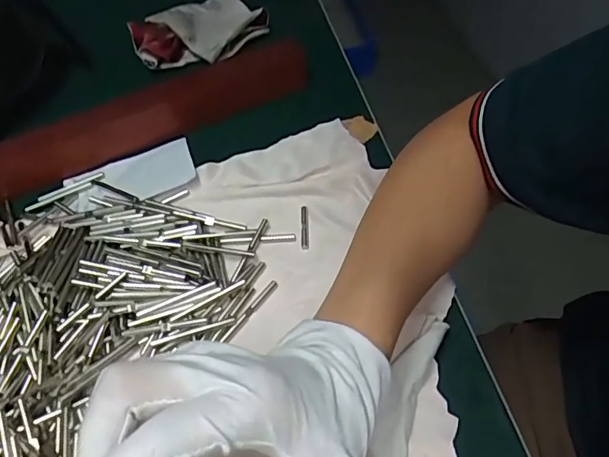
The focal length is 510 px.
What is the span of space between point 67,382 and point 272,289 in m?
0.134

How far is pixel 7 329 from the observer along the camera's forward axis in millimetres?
322

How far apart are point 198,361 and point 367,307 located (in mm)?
99

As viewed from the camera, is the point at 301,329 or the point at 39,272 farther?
the point at 39,272

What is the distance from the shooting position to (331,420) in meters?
0.205

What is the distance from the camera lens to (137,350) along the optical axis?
32.4cm

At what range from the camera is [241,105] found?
501mm

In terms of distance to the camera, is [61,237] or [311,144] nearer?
[61,237]

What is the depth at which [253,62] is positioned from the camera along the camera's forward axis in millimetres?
443

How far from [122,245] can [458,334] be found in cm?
23.1

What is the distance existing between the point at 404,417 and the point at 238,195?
7.67 inches

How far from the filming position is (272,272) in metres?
0.347

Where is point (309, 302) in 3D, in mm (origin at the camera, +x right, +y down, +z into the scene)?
(3, 48, 332)

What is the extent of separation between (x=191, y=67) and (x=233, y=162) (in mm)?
122

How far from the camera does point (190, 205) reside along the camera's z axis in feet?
1.248

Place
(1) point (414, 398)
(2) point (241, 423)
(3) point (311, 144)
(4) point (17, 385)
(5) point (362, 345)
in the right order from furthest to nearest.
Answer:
1. (3) point (311, 144)
2. (4) point (17, 385)
3. (1) point (414, 398)
4. (5) point (362, 345)
5. (2) point (241, 423)

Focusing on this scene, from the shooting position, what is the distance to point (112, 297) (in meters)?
0.329

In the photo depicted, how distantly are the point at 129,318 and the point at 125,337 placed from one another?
0.040ft

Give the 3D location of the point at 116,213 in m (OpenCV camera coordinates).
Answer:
(-0.137, -0.011, 0.372)

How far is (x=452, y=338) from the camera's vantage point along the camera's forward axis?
31.4 centimetres

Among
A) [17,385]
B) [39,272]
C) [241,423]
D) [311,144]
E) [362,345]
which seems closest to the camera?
[241,423]

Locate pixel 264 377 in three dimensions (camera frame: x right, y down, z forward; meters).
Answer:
(-0.015, 0.056, 0.191)
